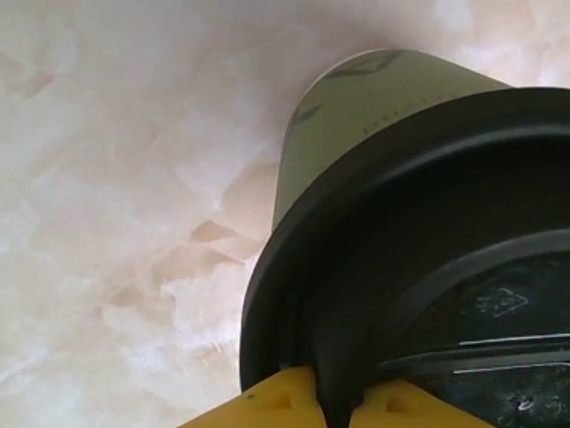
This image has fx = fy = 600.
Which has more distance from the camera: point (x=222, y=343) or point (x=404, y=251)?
point (x=222, y=343)

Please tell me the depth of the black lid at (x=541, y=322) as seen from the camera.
around 8.1 cm

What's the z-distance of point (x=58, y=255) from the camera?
around 20.3 cm

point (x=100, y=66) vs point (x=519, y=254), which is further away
point (x=100, y=66)

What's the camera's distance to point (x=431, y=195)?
around 7.9 cm

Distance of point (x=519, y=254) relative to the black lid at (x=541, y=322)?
around 1.6 cm

